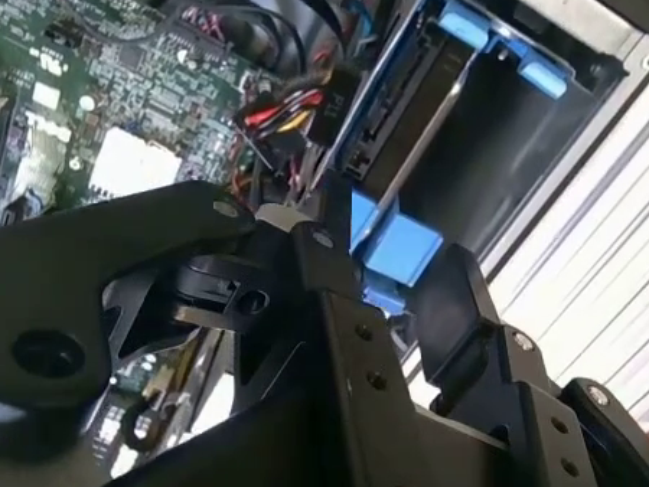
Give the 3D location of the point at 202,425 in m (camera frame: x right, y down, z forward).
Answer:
(-0.056, 0.084, 0.266)

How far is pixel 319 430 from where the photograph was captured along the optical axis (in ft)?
0.258

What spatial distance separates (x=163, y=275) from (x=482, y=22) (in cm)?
13.2

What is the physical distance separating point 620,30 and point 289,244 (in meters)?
0.123

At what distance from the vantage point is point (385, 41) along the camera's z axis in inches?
8.38

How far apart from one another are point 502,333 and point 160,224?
2.87 inches

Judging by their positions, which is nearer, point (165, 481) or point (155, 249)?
point (165, 481)

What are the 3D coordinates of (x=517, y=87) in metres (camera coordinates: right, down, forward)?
(0.088, -0.072, 0.256)

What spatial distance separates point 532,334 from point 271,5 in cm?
29.7

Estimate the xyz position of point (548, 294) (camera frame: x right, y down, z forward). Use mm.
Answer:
(166, 38, 409)

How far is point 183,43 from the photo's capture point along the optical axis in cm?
32.3

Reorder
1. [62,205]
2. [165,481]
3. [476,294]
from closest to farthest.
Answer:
[165,481]
[476,294]
[62,205]

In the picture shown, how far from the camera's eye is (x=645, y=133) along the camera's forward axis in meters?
0.343

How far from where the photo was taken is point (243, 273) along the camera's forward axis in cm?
10.5

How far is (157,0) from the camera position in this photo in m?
0.321

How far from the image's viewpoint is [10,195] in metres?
0.378

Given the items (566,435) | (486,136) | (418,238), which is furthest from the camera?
(486,136)

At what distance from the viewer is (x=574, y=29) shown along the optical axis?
0.537ft

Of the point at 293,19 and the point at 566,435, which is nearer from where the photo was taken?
the point at 566,435

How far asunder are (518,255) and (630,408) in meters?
0.196

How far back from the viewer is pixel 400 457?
71 mm

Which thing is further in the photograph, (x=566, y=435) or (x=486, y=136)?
(x=486, y=136)
